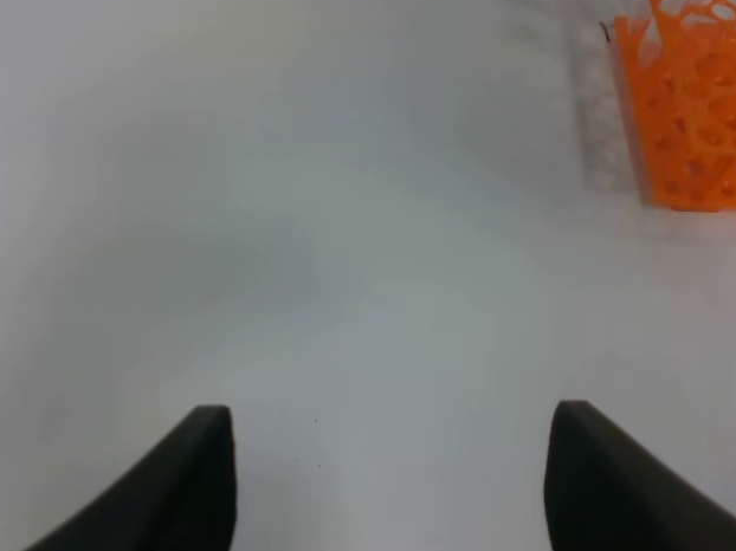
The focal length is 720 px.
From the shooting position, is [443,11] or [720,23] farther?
[443,11]

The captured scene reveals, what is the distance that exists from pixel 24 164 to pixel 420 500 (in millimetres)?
302

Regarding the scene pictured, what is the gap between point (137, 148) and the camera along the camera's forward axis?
0.447 metres

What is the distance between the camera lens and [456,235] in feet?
1.412

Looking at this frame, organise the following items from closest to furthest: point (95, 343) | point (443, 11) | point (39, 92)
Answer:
1. point (95, 343)
2. point (39, 92)
3. point (443, 11)

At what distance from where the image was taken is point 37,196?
1.389 ft

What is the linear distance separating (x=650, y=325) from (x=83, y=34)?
0.411 meters

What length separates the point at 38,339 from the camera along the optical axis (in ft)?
1.239

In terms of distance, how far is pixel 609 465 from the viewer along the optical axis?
10.1 centimetres

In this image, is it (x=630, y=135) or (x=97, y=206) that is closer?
(x=97, y=206)

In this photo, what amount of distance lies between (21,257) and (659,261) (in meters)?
0.367

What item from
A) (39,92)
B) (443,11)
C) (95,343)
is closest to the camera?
(95,343)

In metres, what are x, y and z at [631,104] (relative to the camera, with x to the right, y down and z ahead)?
(0.181, -0.117, 0.496)

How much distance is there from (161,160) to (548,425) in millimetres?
275

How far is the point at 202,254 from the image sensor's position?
0.411 m

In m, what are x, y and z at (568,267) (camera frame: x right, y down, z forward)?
(0.119, -0.005, 0.424)

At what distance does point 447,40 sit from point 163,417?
32.8 cm

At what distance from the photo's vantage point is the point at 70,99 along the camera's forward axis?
18.25 inches

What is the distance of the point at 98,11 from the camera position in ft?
1.664

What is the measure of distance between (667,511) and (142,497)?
0.213 feet

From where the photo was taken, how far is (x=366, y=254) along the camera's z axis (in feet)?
1.374

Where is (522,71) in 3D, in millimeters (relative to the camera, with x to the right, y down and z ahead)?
(108, -143, 507)

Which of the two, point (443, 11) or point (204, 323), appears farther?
point (443, 11)
